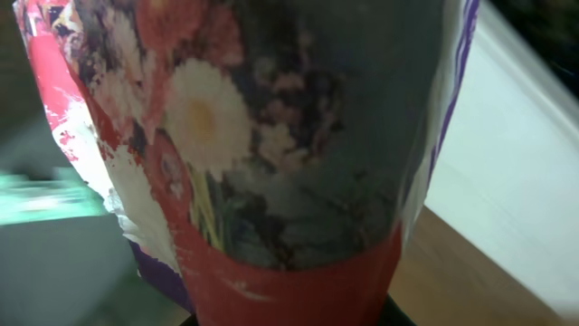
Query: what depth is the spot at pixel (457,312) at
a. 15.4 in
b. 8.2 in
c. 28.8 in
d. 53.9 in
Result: c.
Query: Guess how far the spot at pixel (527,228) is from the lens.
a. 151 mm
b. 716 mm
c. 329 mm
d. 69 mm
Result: b.
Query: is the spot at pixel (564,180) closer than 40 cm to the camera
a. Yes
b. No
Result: b.
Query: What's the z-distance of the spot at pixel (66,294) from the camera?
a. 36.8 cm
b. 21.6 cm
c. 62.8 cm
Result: a.
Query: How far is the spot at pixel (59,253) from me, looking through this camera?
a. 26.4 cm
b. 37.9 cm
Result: b.
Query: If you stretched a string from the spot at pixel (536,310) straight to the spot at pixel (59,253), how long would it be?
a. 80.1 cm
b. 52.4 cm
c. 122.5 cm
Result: c.
